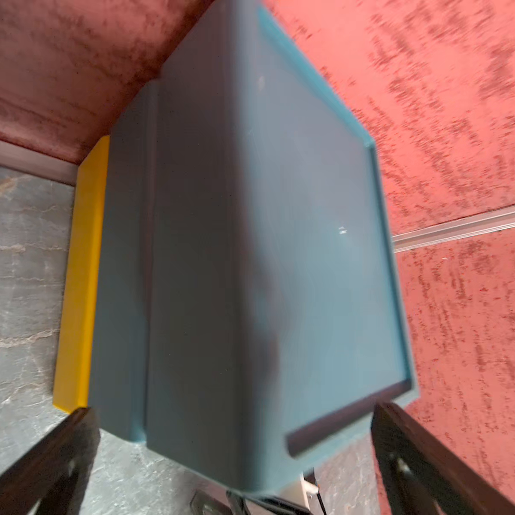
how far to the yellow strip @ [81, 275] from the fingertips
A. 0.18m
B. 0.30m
A

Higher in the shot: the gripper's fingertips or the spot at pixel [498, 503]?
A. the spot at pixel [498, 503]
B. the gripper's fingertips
B

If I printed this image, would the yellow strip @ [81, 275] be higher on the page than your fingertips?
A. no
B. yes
B

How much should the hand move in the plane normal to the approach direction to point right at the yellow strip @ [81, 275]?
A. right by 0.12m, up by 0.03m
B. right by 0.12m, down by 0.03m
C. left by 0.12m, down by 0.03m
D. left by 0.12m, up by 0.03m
C

